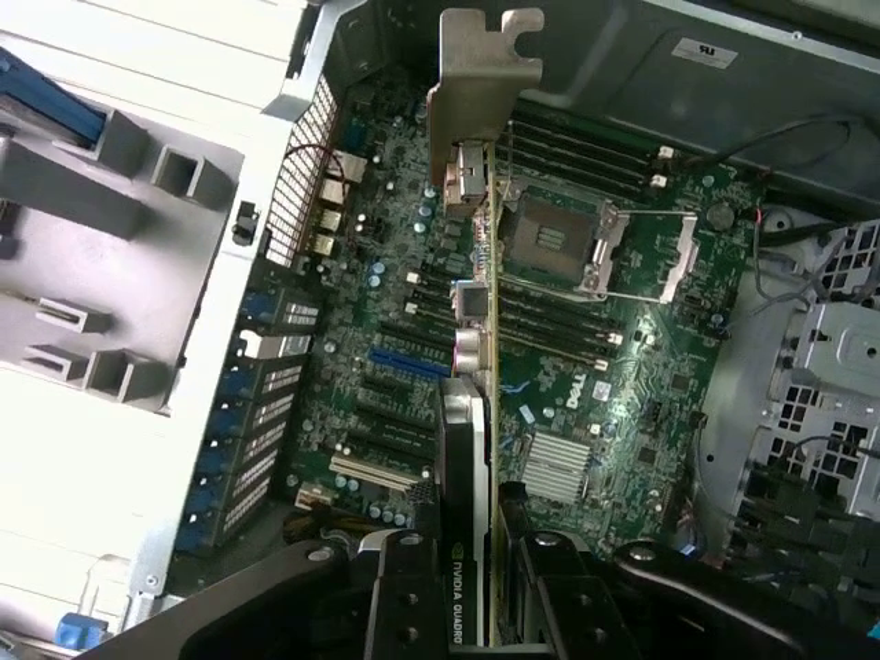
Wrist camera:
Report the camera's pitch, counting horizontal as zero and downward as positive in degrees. 90
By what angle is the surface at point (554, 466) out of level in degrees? 2
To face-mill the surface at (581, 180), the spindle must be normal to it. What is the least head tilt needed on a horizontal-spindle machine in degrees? 88
